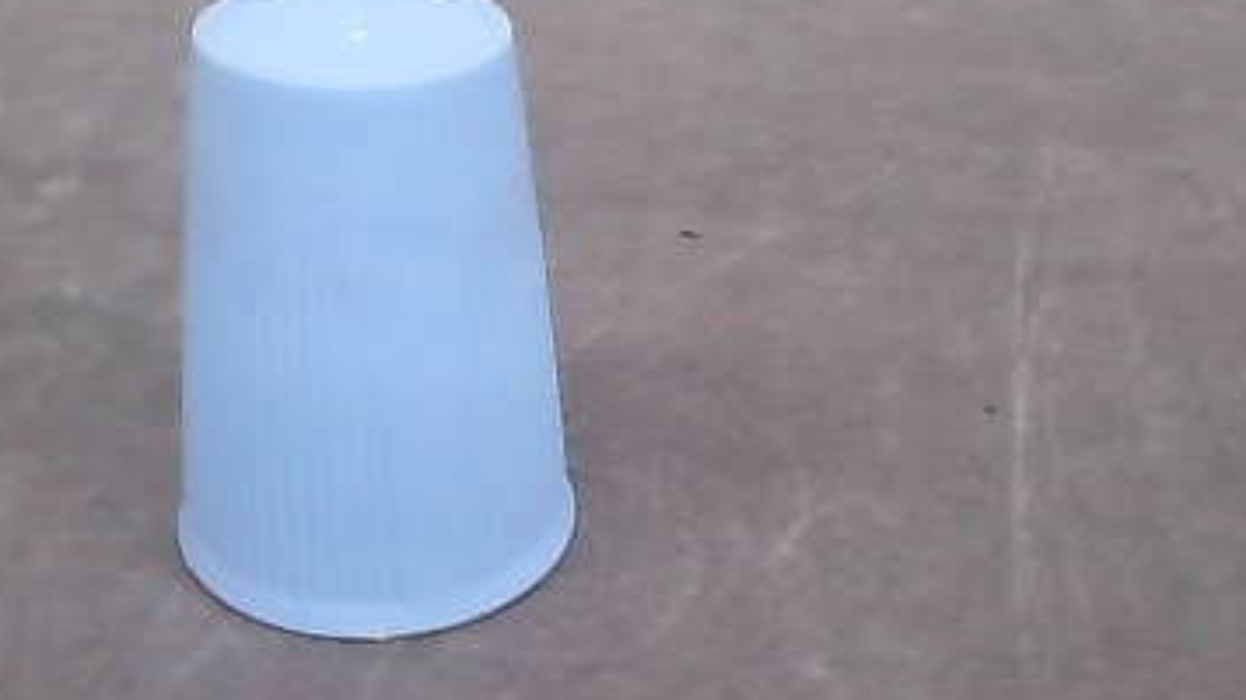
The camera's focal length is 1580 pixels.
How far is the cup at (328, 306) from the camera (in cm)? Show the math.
Actual size ~ 6.9 cm
Endpoints: (183, 306), (547, 306)
Size in pixels = 547 - 183 = 364 px
Distance = focal length * actual size / size in pixels = 1580 * 6.9 / 364 = 30.0 cm
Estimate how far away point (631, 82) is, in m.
0.554
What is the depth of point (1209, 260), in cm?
45.0
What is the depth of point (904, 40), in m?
0.594
